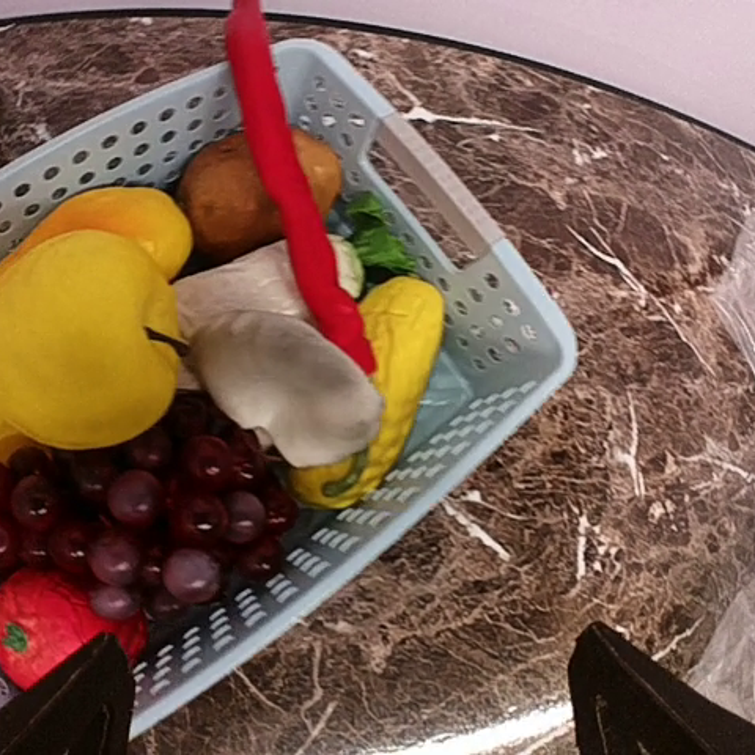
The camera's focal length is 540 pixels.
In the tool frame, the potato at (233, 216) is offset from the fingertips by 5.4 cm left, 5.8 cm up and 19.1 cm forward.
In the tool frame, the long red chili at (247, 38) is offset from the fingertips by 4.6 cm left, 14.3 cm up and 19.1 cm forward.
